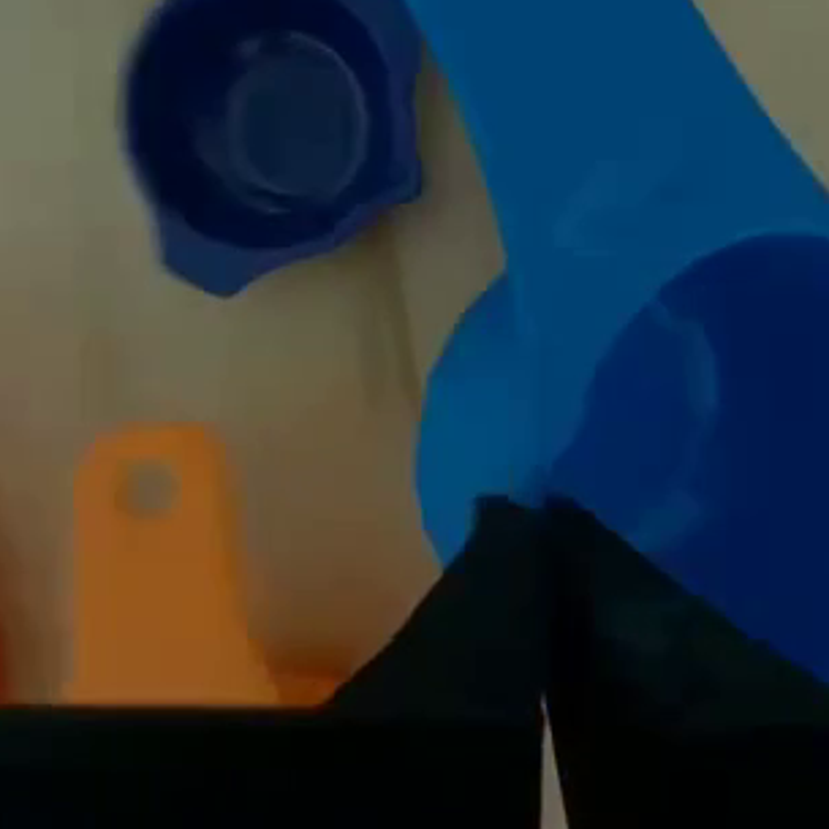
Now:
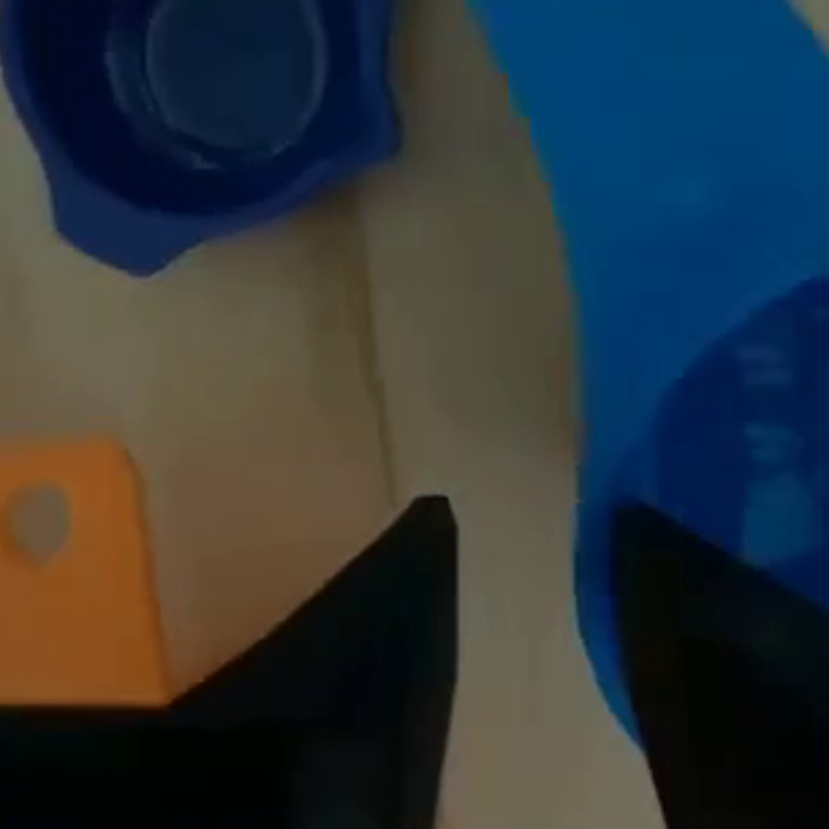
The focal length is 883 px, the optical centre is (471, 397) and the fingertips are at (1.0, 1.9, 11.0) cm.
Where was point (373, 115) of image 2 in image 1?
[403, 168]
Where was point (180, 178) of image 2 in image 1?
[256, 221]
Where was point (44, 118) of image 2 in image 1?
[153, 179]
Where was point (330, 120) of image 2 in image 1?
[368, 173]
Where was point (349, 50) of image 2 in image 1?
[383, 118]
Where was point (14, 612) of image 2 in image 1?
[132, 555]
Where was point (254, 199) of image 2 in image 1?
[312, 236]
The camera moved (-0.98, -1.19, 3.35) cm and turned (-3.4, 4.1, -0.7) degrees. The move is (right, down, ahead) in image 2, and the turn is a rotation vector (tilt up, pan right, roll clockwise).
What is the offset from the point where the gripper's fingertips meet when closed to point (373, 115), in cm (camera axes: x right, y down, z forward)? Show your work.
Same point in image 1: (403, 168)
Lens distortion: small
Corrected for the turn = (403, 168) rotated by (3.4, -4.1, 0.7) degrees = (340, 108)
Shift in x = 340 − 373 = -33 px
Pixels from centre = 340 − 471 = -131 px
Depth = (focal length × move right − pixels from centre × move ahead) / shift = (883 × (-0.98) − (-131) × 3.35) / (-33) = (-865.34 − (-438.85)) / (-33) = -426.49 / (-33) = 12.9 cm
Right of the camera = (x − centre x) × depth / focal length = (373 − 471) × 12.9 / 883 = -1.4 cm
Down from the camera = (y − centre y) × depth / focal length = (115 − 397) × 12.9 / 883 = -4.1 cm
From the fingertips = (right, down, depth) − fingertips = (-1.4, -4.1, 12.9) − (1.0, 1.9, 11.0) = (-2.4, -6.0, 1.9) cm
Between the fingers? no
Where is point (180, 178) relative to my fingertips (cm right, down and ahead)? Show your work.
Same point in image 1: (256, 221)
Lens distortion: small, but there's too little parallax to triangulate reliably
Estimated depth ≈ 13.4 cm
Right of the camera = (x − centre x) × depth / focal length = (180 − 471) × 13.4 / 883 = -4.4 cm
Down from the camera = (y − centre y) × depth / focal length = (178 − 397) × 13.4 / 883 = -3.3 cm
From the fingertips = (right, down, depth) − fingertips = (-4.4, -3.3, 13.4) − (1.0, 1.9, 11.0) = (-5.4, -5.2, 2.4) cm
Between the fingers? no
